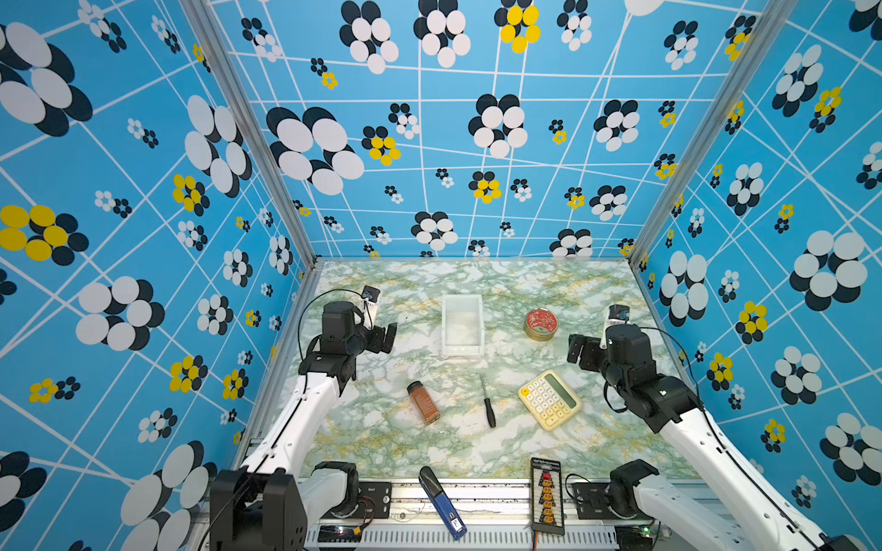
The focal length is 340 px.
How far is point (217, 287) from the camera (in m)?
0.786
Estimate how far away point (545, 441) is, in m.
0.835
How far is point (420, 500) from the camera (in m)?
0.762
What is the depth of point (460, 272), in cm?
119.1
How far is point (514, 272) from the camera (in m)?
1.191
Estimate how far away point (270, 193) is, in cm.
101.0
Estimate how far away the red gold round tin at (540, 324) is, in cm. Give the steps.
Endpoints: (527, 312), (552, 337)
Actual span ≈ 10.0 cm
Span in pixels = sqrt((552 - 527)^2 + (337 - 312)^2) = 35 px
Distance from the camera = focal length * actual span / span in pixels = 340 * 10.0 / 35 = 97.1 cm
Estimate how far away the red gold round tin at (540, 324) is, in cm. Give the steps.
Endpoints: (527, 337), (552, 312)
Actual span ≈ 11.0 cm
Span in pixels = sqrt((552 - 527)^2 + (337 - 312)^2) = 35 px
Distance from the camera = focal length * actual span / span in pixels = 340 * 11.0 / 35 = 106.9 cm
